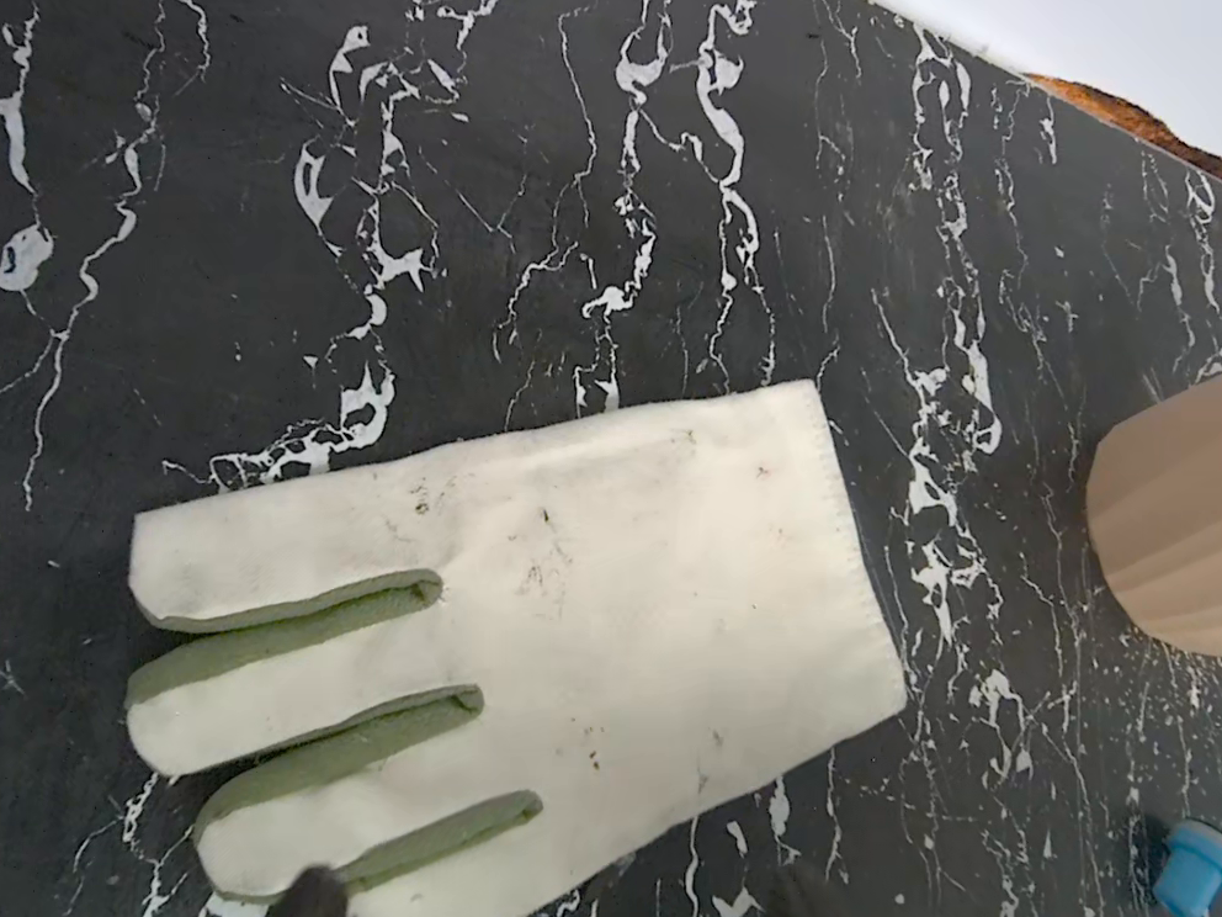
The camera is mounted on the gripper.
<question>A list of the two items meant to run from left to right was accidentally written right to left. Which item heads that mistaken list, the blue cap seen at (1201,853) or the glove?</question>
<answer>the blue cap</answer>
<question>Suppose wrapping paper unrolled sideways across the frame reached the glove first and the blue cap seen at (1201,853) second. Which edge, left or right, did it start at?</question>
<answer>left</answer>
